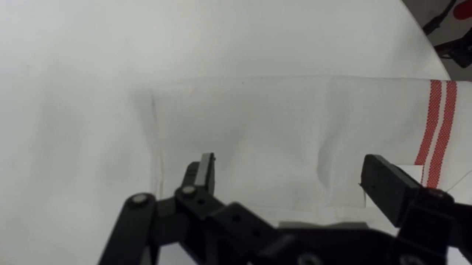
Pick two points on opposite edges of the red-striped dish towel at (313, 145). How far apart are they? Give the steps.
Real span ≈ 12.5 cm
Opposite edges: (312, 77), (315, 208)
Apparent span = √((315 − 312)² + (208 − 77)²) = 131 px
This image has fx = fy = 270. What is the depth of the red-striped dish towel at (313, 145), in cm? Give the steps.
Distance = focal length × real span / apparent span = 270 × 12.5 / 131 = 25.8 cm
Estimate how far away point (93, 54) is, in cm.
25.6
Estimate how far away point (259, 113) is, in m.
0.254
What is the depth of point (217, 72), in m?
0.255
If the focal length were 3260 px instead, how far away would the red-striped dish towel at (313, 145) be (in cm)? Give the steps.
Distance = focal length × real span / apparent span = 3260 × 12.5 / 131 = 311.1 cm
